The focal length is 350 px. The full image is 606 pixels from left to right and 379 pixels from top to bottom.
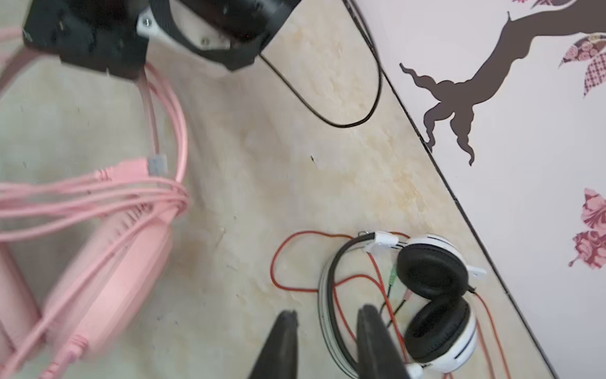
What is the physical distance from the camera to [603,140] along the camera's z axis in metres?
0.54

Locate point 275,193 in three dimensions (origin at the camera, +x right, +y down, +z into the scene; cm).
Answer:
(-3.8, 0.1, 49.9)

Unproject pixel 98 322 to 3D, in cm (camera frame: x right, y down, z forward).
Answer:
(-12.4, 7.2, 24.0)

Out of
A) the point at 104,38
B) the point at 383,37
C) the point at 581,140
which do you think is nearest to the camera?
the point at 104,38

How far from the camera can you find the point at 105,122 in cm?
41.3

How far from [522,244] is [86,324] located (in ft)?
2.38

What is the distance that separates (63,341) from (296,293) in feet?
0.89

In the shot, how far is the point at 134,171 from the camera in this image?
0.27 meters

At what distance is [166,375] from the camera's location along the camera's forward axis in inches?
14.74

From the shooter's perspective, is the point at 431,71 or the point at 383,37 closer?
the point at 431,71

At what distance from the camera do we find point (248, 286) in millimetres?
440

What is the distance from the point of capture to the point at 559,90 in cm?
56.2

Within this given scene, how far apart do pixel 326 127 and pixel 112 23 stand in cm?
40.2

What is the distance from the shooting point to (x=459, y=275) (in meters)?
0.49

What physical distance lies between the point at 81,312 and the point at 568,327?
793 millimetres

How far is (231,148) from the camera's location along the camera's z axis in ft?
1.60

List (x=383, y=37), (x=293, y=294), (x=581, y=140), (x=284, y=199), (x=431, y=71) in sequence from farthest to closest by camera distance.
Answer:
(x=383, y=37) → (x=431, y=71) → (x=581, y=140) → (x=284, y=199) → (x=293, y=294)

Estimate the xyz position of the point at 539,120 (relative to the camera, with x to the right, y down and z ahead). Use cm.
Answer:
(42.9, -11.8, 60.1)

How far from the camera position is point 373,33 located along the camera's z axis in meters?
0.78

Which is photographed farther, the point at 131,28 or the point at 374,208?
the point at 374,208

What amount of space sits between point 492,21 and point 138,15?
2.041 ft

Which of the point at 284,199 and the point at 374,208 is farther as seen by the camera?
the point at 374,208

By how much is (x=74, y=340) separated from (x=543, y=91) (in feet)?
2.30
